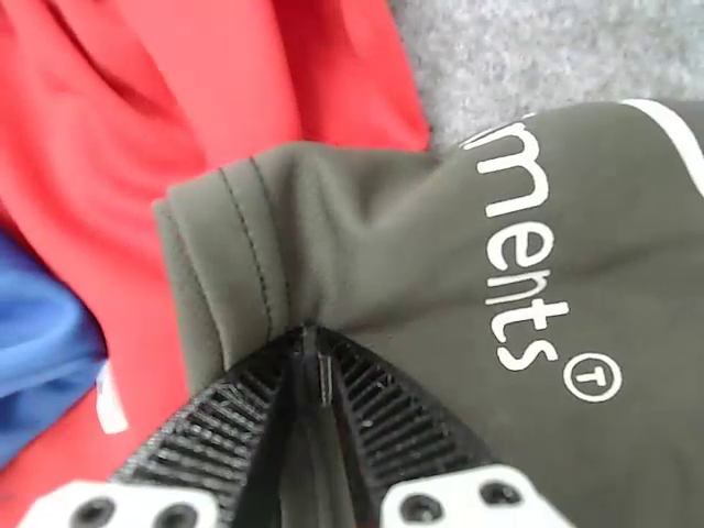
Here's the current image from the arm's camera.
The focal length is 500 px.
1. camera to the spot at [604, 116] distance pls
0.115 meters
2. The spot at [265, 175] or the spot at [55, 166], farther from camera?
the spot at [55, 166]
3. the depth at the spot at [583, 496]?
0.118 meters
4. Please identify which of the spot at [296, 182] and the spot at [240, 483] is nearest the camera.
the spot at [240, 483]
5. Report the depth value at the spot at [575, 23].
0.135 meters
